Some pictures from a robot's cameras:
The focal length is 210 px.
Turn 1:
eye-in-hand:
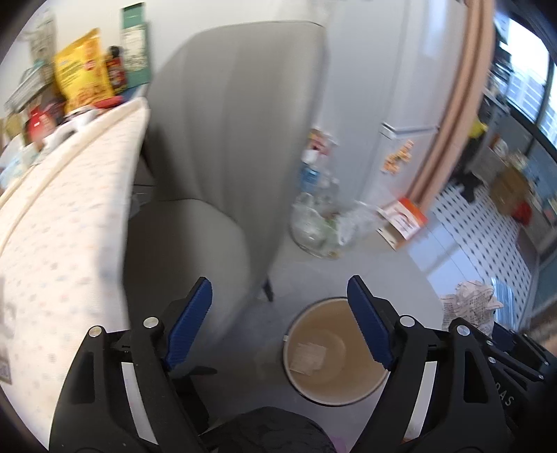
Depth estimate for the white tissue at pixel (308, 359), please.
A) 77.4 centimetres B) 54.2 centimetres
B

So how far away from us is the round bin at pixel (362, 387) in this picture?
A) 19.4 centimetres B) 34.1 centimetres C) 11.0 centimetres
B

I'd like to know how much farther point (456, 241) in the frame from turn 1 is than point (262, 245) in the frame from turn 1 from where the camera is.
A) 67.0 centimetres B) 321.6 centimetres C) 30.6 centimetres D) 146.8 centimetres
A

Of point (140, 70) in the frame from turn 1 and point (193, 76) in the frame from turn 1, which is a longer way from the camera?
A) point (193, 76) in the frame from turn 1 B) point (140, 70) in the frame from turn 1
B

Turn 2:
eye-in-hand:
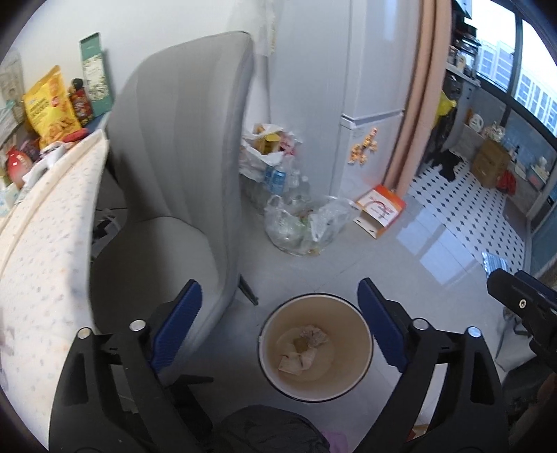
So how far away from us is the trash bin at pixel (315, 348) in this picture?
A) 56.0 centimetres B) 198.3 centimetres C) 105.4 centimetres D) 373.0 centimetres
A

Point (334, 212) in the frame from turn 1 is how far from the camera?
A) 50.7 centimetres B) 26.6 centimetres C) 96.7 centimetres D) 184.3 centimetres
C

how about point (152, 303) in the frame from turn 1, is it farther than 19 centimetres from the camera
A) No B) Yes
B

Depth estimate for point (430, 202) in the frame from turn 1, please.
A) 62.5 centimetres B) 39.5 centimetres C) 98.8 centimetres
C

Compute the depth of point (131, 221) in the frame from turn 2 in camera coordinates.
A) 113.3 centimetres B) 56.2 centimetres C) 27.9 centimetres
B

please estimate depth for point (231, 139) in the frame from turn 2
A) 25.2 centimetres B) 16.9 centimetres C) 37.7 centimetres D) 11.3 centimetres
A

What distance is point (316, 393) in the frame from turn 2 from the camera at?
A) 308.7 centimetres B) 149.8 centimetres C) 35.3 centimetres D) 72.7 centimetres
C

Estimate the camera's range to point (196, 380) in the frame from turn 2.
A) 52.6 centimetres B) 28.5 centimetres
A

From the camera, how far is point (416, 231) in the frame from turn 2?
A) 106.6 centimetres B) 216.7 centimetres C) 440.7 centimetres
A

